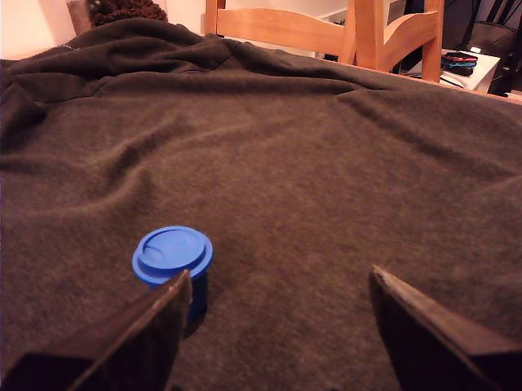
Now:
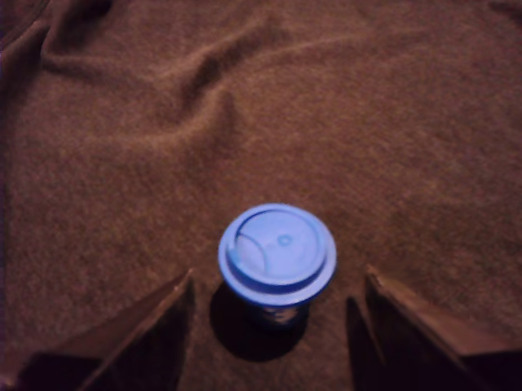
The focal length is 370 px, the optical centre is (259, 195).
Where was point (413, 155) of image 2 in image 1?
[283, 199]
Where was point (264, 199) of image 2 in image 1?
hidden
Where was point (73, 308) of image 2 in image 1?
[21, 332]
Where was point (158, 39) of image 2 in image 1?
[88, 138]
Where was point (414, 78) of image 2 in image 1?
[284, 150]
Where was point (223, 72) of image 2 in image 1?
[141, 157]
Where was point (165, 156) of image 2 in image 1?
[94, 218]
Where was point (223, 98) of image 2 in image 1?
[141, 175]
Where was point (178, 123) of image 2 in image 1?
[105, 195]
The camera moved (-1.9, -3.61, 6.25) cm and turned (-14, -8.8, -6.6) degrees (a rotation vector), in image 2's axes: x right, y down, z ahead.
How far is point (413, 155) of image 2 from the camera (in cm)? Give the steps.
Match in image 1: (283, 199)
Lens distortion: small
Without the rotation = (283, 199) rotated by (14, 8.8, 6.6) degrees = (347, 112)
Parallax in x = 347 - 413 = -66 px
Pixels from centre = 347 - 259 = 88 px
Depth = (focal length * move right - pixels from centre * move ahead) / parallax = (370 * (-1.9) - 88 * 6.25) / (-66) = (-703 - 550) / (-66) = -1253 / (-66) = 19.0 cm
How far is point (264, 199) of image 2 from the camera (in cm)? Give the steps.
Match in image 1: hidden, so can't triangulate
Depth: about 17.4 cm
